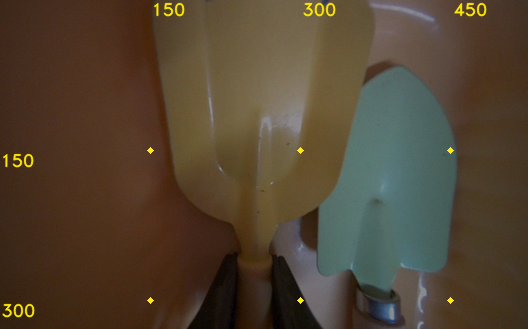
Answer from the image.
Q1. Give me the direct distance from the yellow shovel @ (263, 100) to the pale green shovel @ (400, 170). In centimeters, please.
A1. Taking depth into account, the yellow shovel @ (263, 100) and the pale green shovel @ (400, 170) are 7.3 cm apart.

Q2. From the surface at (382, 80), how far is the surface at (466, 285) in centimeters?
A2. The vector from the surface at (382, 80) to the surface at (466, 285) has a length of 10.0 cm.

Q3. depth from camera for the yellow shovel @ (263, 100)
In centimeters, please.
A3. As far as I can tell, the yellow shovel @ (263, 100) is 7.2 cm from the camera.

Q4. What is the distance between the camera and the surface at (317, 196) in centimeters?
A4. The distance between the camera and the surface at (317, 196) comes out to 7.9 cm.

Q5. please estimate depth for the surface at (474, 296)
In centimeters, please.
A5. Seen from the camera, the surface at (474, 296) lies at a depth of 8.6 cm.

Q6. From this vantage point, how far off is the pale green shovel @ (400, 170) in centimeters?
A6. The distance between the camera and the pale green shovel @ (400, 170) comes out to 8.8 cm.

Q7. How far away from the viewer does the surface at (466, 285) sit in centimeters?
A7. Relative to the camera, the surface at (466, 285) sits at a depth of 8.8 cm.

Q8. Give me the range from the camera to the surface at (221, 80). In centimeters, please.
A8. The estimated depth of the surface at (221, 80) from the camera is 6.9 cm.

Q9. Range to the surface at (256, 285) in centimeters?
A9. In camera coordinates, the surface at (256, 285) has a depth of 7.2 cm.

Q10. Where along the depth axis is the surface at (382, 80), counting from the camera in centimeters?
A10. The camera sees the surface at (382, 80) at a depth of 8.1 cm.

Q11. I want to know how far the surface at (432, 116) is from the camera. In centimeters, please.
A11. The depth of the surface at (432, 116) is 8.5 cm.

